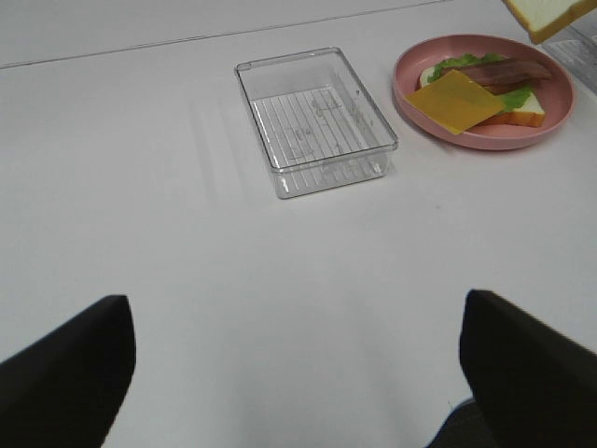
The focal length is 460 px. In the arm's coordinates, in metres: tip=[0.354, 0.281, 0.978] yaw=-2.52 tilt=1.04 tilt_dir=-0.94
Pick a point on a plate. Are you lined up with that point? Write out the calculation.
Plate: pixel (485, 142)
Spot straight below the gripper: below the picture
Offset right in the picture ≈ 0.205 m
Offset up in the picture ≈ 0.312 m
Picture right, in the arm's axes = (cos(yaw), sin(yaw)) = (cos(-2.52), sin(-2.52)) = (-0.813, -0.582)
Picture up, in the arm's axes = (-sin(yaw), cos(yaw)) = (0.582, -0.813)
Move = offset right × picture right + offset up × picture up = 0.205 × (-0.813, -0.582) + 0.312 × (0.582, -0.813) = (0.015, -0.373) m
New position = tip + move = (0.354, 0.281) + (0.015, -0.373) = (0.369, -0.092) m
Distance to move = √(0.015² + (-0.373)²) = 0.373 m
Lined up (within 0.02 m)? 0.373 ≥ 0.02, so no
